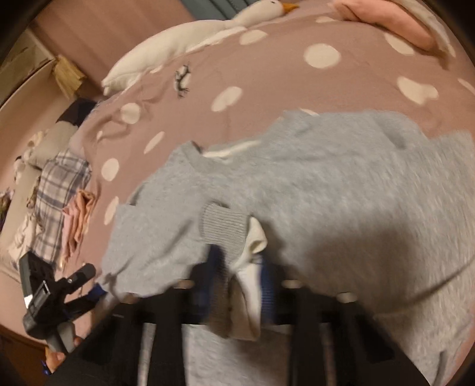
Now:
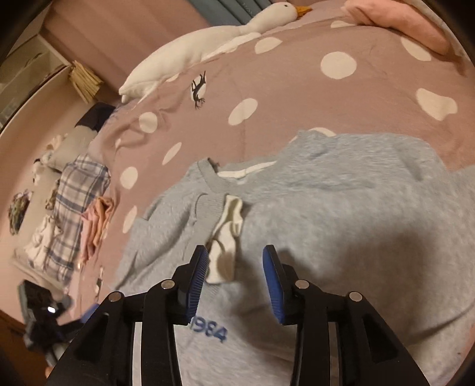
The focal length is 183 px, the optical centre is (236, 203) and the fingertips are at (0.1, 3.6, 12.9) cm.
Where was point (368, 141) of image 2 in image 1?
[352, 117]
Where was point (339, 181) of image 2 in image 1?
[326, 152]
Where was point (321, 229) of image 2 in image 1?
[312, 196]
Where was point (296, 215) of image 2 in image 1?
[285, 184]
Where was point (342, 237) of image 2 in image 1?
[333, 201]
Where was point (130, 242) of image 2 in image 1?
[115, 231]
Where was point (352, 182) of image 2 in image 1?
[339, 152]
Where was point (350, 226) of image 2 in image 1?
[341, 191]
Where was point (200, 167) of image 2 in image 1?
[184, 149]
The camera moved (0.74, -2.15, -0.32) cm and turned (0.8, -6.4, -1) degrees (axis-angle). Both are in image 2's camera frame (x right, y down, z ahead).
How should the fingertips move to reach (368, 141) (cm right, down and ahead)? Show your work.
In image 1: (352, 117)
Lens distortion: too large to triangulate
Depth ≈ 12.5 cm
Right of the camera ≈ 11.7 cm
Down from the camera ≈ -5.5 cm
From the fingertips = (right, down, depth) - fingertips = (11.7, -5.5, 12.5) - (0.1, 3.6, 12.9) = (11.6, -9.1, -0.4) cm
Between the fingers? no
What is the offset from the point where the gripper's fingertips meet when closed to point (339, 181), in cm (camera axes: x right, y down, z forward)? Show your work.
In image 1: (326, 152)
Lens distortion: too large to triangulate
Depth ≈ 13.1 cm
Right of the camera ≈ 8.3 cm
Down from the camera ≈ -1.8 cm
From the fingertips = (right, down, depth) - fingertips = (8.3, -1.8, 13.1) - (0.1, 3.6, 12.9) = (8.2, -5.4, 0.2) cm
Between the fingers? no
